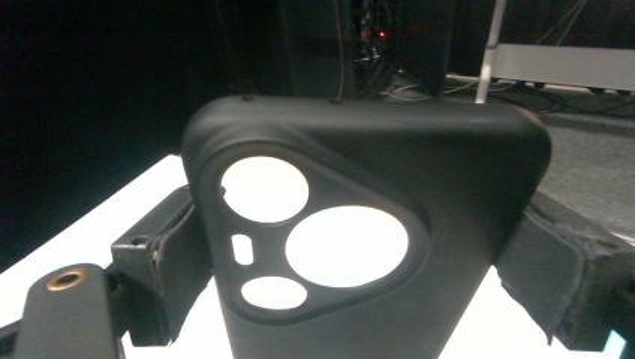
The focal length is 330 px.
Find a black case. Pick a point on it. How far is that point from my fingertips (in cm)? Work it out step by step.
Where the fingertips would meet: at (342, 197), depth ≈ 11.2 cm
Black case: at (438, 162), depth ≈ 6.9 cm
Forward = object depth - fingertip depth = 6.9 - 11.2 = -4.3 cm
Right of the fingertips ≈ 1.7 cm
Down from the fingertips ≈ -1.0 cm
Total distance = √(forward² + right² + down²) = √((-4.3)² + 1.7² + (-1.0)²) = 4.7 cm
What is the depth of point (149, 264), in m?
0.066
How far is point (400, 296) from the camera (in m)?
0.087
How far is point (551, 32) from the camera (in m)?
1.459
